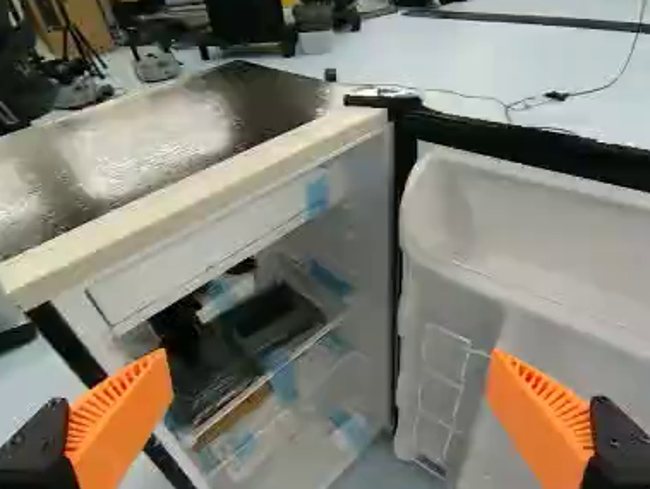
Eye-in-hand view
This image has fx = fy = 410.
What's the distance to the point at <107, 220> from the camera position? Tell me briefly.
The camera is 0.373 meters from the point at <107, 220>.

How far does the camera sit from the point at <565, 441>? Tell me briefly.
About 0.119 meters from the camera.

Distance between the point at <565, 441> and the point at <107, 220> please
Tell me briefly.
About 0.379 meters, straight-line.

